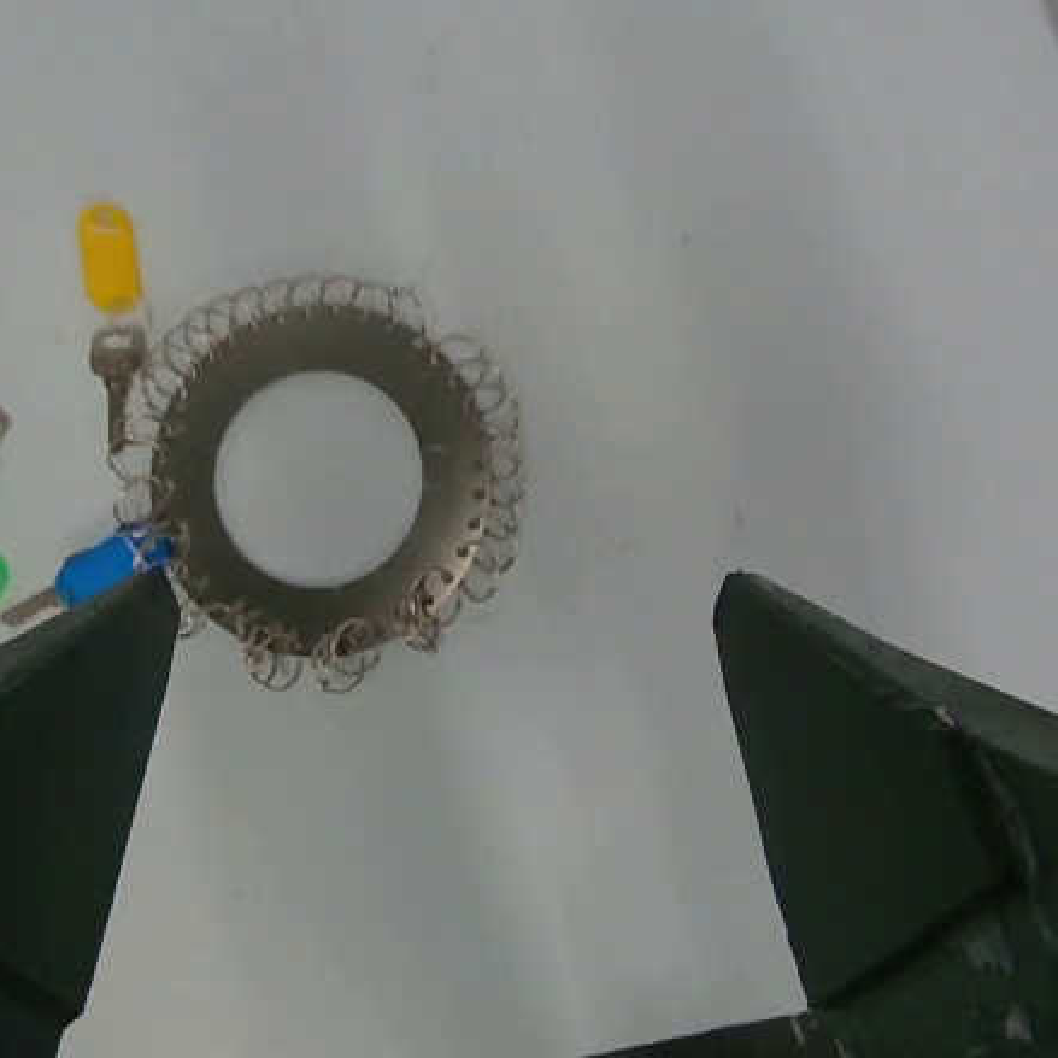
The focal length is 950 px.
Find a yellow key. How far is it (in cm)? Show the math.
Position in the image: (107, 237)
Endpoints: (101, 203), (117, 313)
Apparent span = √((117 − 101)² + (313 − 203)²) = 111 px
Actual span ≈ 4.9 cm
Distance = focal length × actual span ÷ apparent span = 950 × 4.9 ÷ 111 = 41.9 cm
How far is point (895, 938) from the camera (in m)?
0.091
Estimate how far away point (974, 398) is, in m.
0.342
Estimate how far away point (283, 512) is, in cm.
37.6
